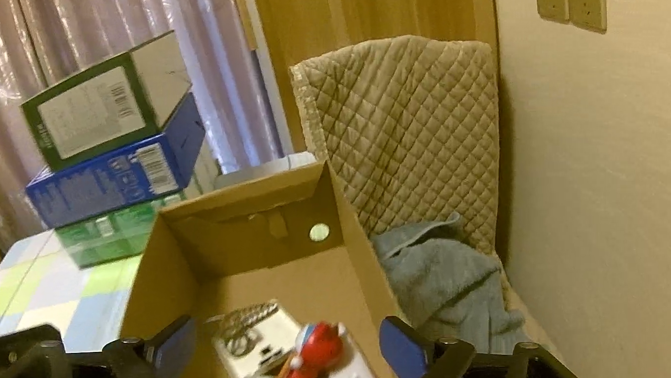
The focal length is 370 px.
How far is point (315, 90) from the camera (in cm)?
61.4
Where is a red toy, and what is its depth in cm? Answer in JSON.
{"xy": [318, 345], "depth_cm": 31.8}
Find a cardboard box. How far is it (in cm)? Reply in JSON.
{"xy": [228, 249], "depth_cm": 47.0}
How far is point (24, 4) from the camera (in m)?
0.99
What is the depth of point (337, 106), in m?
0.64
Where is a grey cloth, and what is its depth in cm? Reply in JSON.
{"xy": [446, 287], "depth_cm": 64.1}
